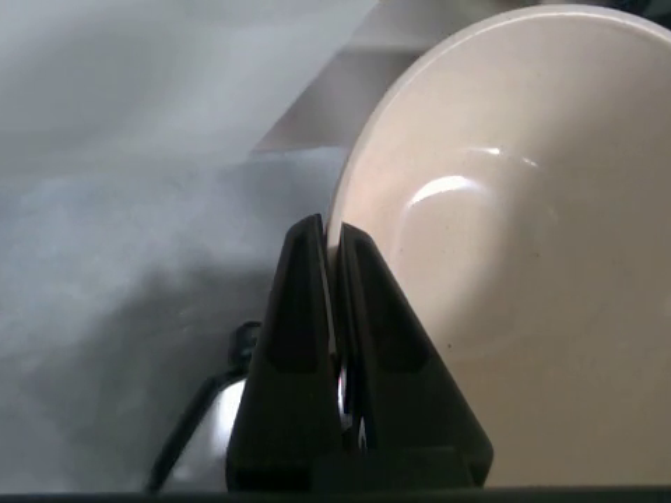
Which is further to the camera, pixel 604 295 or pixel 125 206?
pixel 125 206

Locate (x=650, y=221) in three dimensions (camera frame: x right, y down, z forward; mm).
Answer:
(108, -10, 167)

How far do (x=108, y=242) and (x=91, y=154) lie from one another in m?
0.237

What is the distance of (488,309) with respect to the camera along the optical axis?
0.593 ft

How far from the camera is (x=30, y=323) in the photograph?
0.584 meters

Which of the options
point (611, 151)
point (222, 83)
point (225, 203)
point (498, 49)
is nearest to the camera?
point (498, 49)

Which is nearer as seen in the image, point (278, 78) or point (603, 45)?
point (603, 45)

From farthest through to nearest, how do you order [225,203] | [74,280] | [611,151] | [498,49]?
[225,203]
[74,280]
[611,151]
[498,49]

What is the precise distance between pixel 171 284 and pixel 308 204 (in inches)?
10.57

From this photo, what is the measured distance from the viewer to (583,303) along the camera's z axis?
17.7 centimetres

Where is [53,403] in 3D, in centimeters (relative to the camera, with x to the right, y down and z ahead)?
(-39.6, 21.3, 59.9)

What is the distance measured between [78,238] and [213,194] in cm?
20.9

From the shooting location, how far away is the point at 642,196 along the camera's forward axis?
0.166 meters

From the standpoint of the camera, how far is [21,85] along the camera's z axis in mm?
276

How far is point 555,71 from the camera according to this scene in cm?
14.8

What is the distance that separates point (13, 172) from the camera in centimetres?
43.2

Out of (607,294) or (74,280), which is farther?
(74,280)

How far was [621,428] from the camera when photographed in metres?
0.151

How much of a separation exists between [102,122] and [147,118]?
0.037m

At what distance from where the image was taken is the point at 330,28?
12.17 inches

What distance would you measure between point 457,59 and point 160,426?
69.0 centimetres

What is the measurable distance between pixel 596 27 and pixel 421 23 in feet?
0.982

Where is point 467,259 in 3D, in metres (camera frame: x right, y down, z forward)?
(0.050, 0.003, 0.180)
